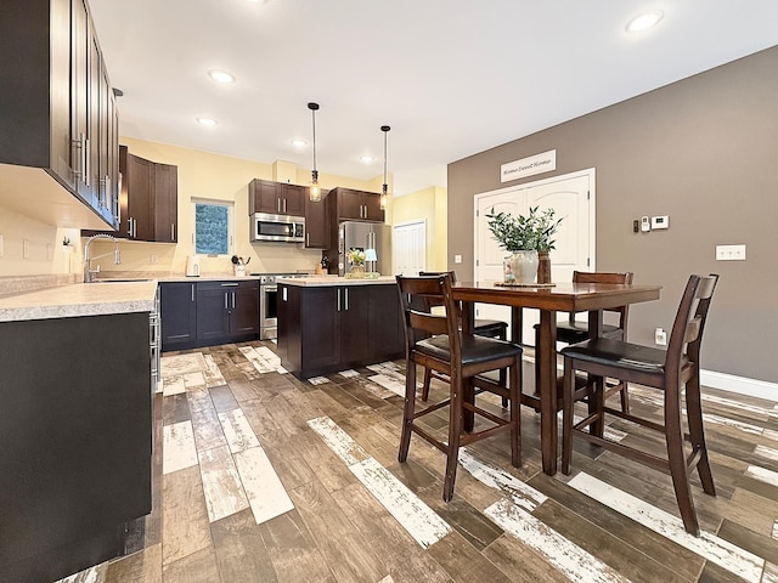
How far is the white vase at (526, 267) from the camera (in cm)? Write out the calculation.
Opposite edges: (524, 250), (524, 284)
True size ~ 20.7 cm
Size in pixels = 284 - 250 = 34 px
Focal length ~ 340 px
Depth = focal length * true size / size in pixels = 340 * 20.7 / 34 = 207.0 cm
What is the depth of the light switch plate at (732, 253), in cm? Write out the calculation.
Opposite edges: (715, 252), (746, 252)
True size ~ 26.4 cm
Size in pixels = 746 - 715 = 31 px
Depth = focal length * true size / size in pixels = 340 * 26.4 / 31 = 289.5 cm
